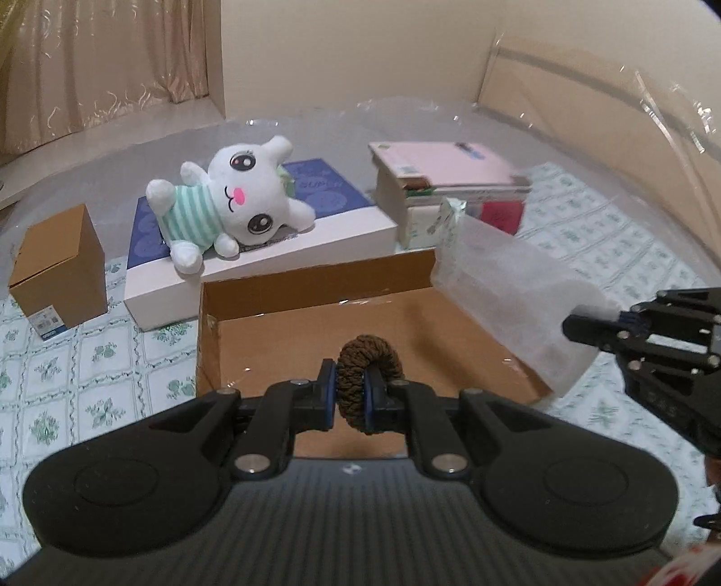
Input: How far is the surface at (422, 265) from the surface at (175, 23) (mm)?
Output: 1740 millimeters
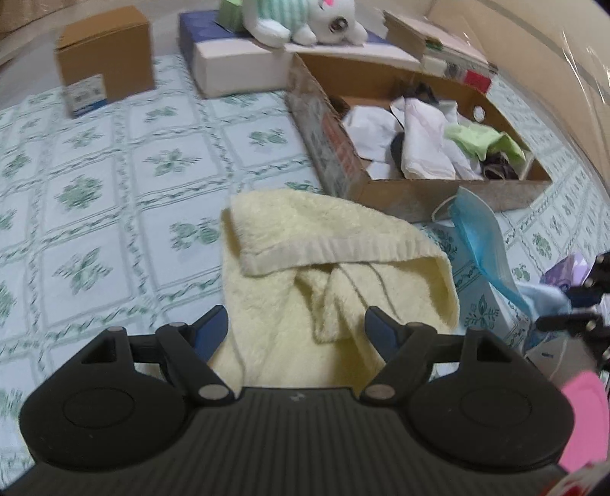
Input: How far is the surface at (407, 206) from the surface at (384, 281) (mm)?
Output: 72 millimeters
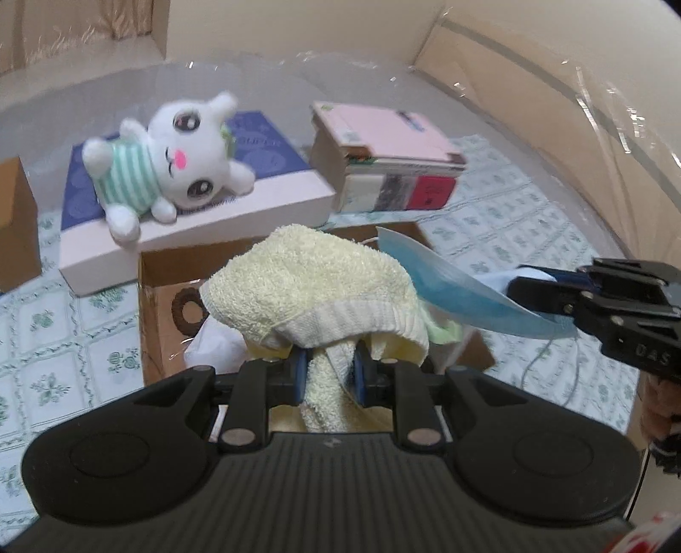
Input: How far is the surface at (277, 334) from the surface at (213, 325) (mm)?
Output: 185 millimeters
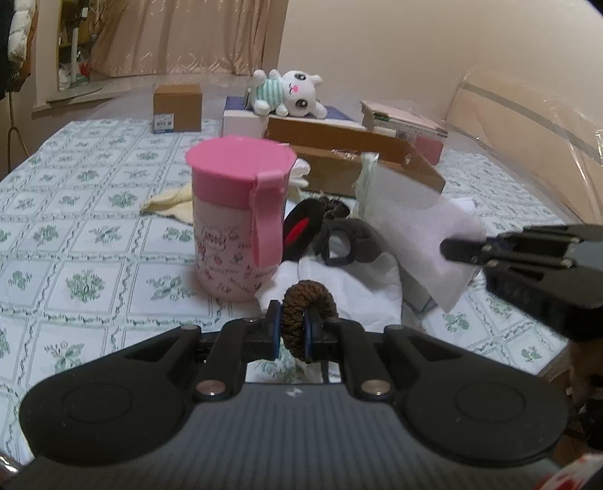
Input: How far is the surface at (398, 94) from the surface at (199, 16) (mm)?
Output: 1535 millimeters
